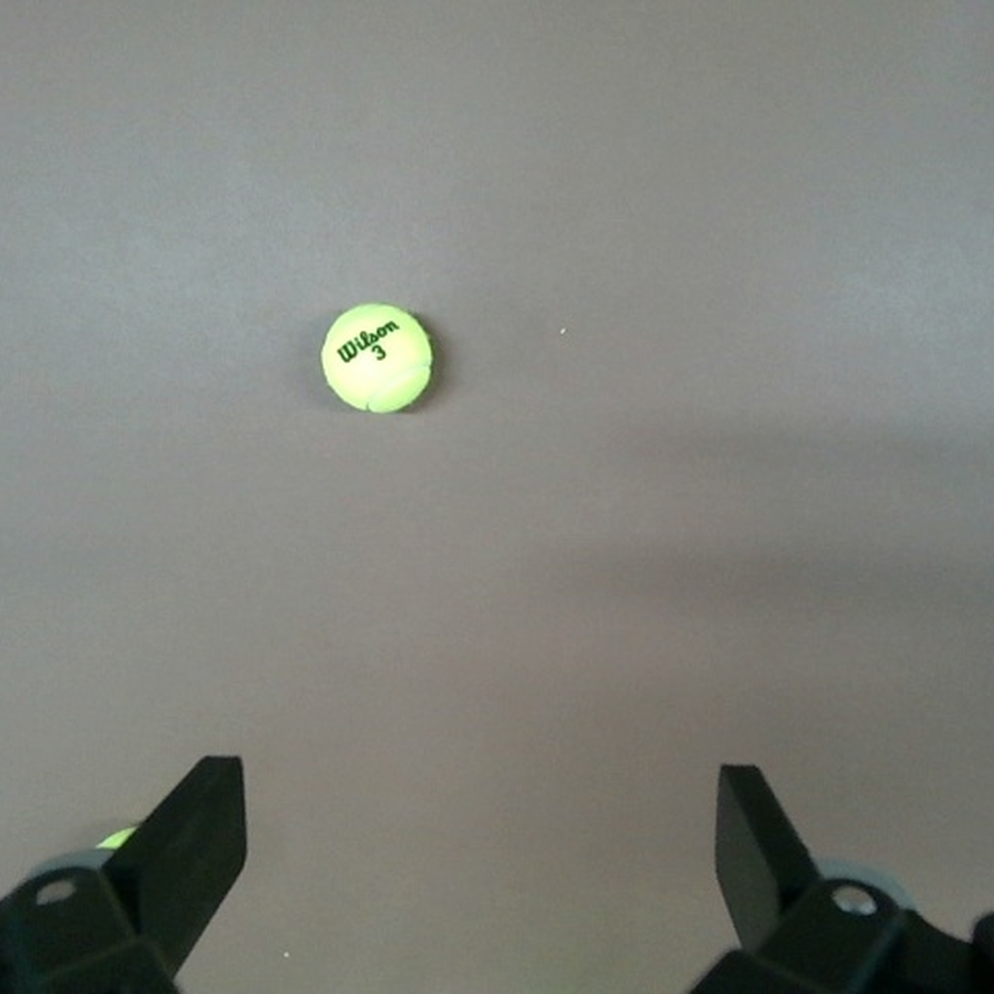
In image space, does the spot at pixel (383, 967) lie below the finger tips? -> Yes
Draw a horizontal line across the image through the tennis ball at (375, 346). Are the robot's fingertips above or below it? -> Below
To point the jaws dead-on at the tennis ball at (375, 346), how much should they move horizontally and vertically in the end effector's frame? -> Left by 0.086 m; up by 0.130 m
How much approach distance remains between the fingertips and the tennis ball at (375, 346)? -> Roughly 0.337 m
